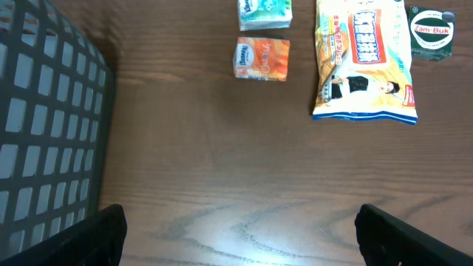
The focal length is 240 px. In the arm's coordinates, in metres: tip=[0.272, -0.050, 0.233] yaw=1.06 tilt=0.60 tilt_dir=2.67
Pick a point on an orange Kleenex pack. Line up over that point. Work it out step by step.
Orange Kleenex pack: pixel (261, 52)
Where the gripper would land: (242, 182)
Offset right in the picture ≈ 0.026 m
Offset up in the picture ≈ 0.174 m
Picture right, in the arm's axes = (cos(yaw), sin(yaw)) = (cos(1.06), sin(1.06)) = (0.489, 0.872)
Picture up, in the arm's axes = (-sin(yaw), cos(yaw)) = (-0.872, 0.489)
Move = offset right × picture right + offset up × picture up = 0.026 × (0.489, 0.872) + 0.174 × (-0.872, 0.489) = (-0.139, 0.108) m
New position = tip + move = (0.272, -0.050) + (-0.139, 0.108) = (0.133, 0.058) m
Length of the move = √((-0.139)² + 0.108²) = 0.176 m
Lined up already (within 0.02 m)? 0.176 ≥ 0.02, so no
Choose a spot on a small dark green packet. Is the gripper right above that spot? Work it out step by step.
Small dark green packet: pixel (431, 22)
Where the gripper would land: (242, 182)
Offset right in the picture ≈ 0.256 m
Offset up in the picture ≈ 0.216 m
Picture right, in the arm's axes = (cos(yaw), sin(yaw)) = (cos(1.06), sin(1.06)) = (0.489, 0.872)
Picture up, in the arm's axes = (-sin(yaw), cos(yaw)) = (-0.872, 0.489)
Move = offset right × picture right + offset up × picture up = 0.256 × (0.489, 0.872) + 0.216 × (-0.872, 0.489) = (-0.063, 0.329) m
New position = tip + move = (0.272, -0.050) + (-0.063, 0.329) = (0.209, 0.279) m
Length of the move = √((-0.063)² + 0.329²) = 0.335 m
Lined up (within 0.02 m)? 0.335 ≥ 0.02, so no
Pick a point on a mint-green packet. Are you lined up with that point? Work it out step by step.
Mint-green packet: pixel (263, 14)
Where the gripper would land: (242, 182)
Offset right in the picture ≈ 0.029 m
Offset up in the picture ≈ 0.229 m
Picture right, in the arm's axes = (cos(yaw), sin(yaw)) = (cos(1.06), sin(1.06)) = (0.489, 0.872)
Picture up, in the arm's axes = (-sin(yaw), cos(yaw)) = (-0.872, 0.489)
Move = offset right × picture right + offset up × picture up = 0.029 × (0.489, 0.872) + 0.229 × (-0.872, 0.489) = (-0.186, 0.137) m
New position = tip + move = (0.272, -0.050) + (-0.186, 0.137) = (0.086, 0.087) m
Length of the move = √((-0.186)² + 0.137²) = 0.231 m
Lined up (within 0.02 m)? 0.231 ≥ 0.02, so no
